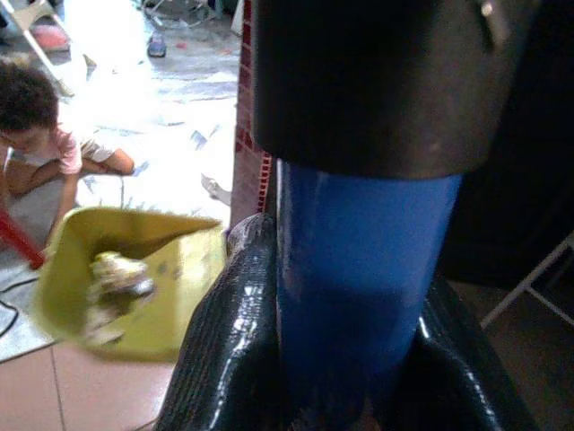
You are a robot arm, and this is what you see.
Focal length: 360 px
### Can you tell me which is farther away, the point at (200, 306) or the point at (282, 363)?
The point at (200, 306)

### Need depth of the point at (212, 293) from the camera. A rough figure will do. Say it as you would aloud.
Seven centimetres

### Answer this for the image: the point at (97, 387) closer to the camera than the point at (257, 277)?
Nope

